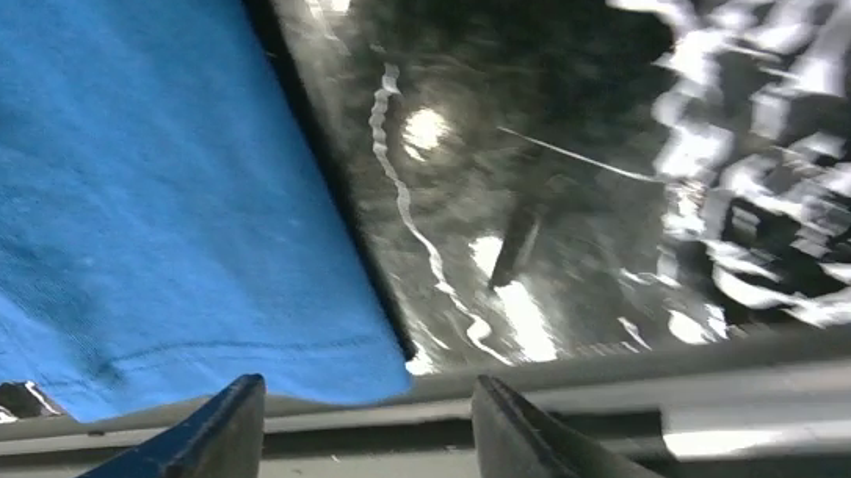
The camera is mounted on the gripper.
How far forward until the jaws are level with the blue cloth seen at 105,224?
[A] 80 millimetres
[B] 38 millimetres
B
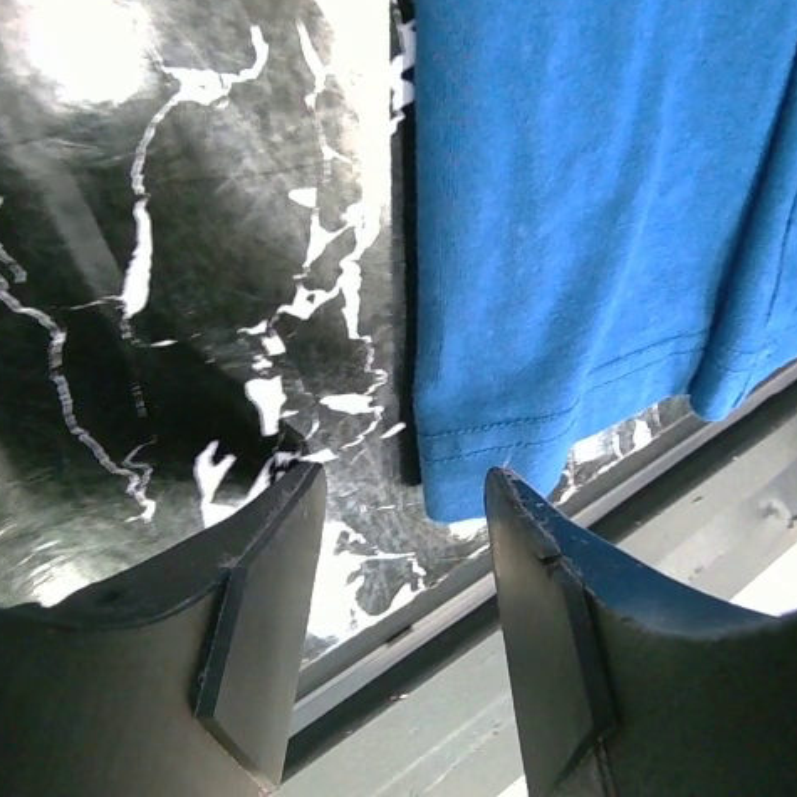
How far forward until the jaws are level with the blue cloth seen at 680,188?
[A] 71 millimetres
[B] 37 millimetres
A
